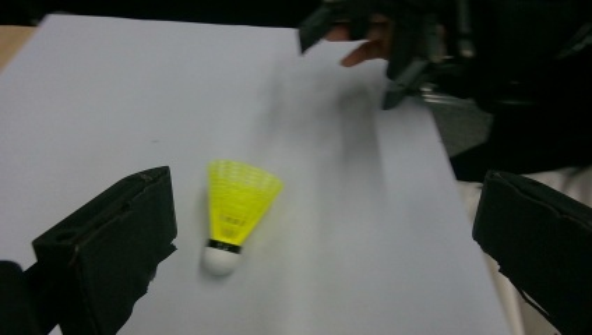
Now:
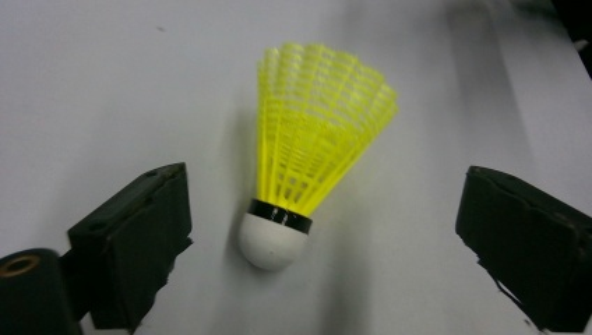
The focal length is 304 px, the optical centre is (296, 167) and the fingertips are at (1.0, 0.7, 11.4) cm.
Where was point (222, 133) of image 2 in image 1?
[195, 203]
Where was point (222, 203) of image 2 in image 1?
[197, 243]
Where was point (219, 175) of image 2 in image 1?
[194, 228]
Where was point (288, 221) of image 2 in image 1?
[229, 248]
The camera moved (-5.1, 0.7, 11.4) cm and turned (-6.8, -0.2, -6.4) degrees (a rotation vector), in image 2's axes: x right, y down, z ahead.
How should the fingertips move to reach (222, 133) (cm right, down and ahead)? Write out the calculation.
Match in image 1: (195, 203)
Lens distortion: small
With the camera's turn undone = (195, 203) rotated by (6.8, 0.2, 6.4) degrees = (195, 155)
Disparity in x = 195 - 222 = -27 px
Pixels from centre = 195 - 296 = -101 px
Depth = (focal length · move right - pixels from centre · move ahead) / disparity = (304 · (-5.1) - (-101) · 11.4) / (-27) = (-1550.4 - (-1151.4)) / (-27) = -399 / (-27) = 14.8 cm
Right of the camera = (x - centre x) · depth / focal length = (222 - 296) · 14.8 / 304 = -3.6 cm
Down from the camera = (y - centre y) · depth / focal length = (133 - 167) · 14.8 / 304 = -1.7 cm
From the fingertips = (right, down, depth) - fingertips = (-3.6, -1.7, 14.8) - (1.0, 0.7, 11.4) = (-4.6, -2.4, 3.4) cm
Between the fingers? no
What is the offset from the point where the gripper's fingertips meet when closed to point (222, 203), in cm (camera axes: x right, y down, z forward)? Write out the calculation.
Match in image 1: (197, 243)
Lens distortion: small
With the camera's turn undone = (197, 243) rotated by (6.8, 0.2, 6.4) degrees = (194, 195)
Disparity in x = 194 - 222 = -28 px
Pixels from centre = 194 - 296 = -102 px
Depth = (focal length · move right - pixels from centre · move ahead) / disparity = (304 · (-5.1) - (-102) · 11.4) / (-28) = (-1550.4 - (-1162.8)) / (-28) = -387.6 / (-28) = 13.8 cm
Right of the camera = (x - centre x) · depth / focal length = (222 - 296) · 13.8 / 304 = -3.4 cm
Down from the camera = (y - centre y) · depth / focal length = (203 - 167) · 13.8 / 304 = 1.6 cm
From the fingertips = (right, down, depth) - fingertips = (-3.4, 1.6, 13.8) - (1.0, 0.7, 11.4) = (-4.4, 0.9, 2.4) cm
Between the fingers? no
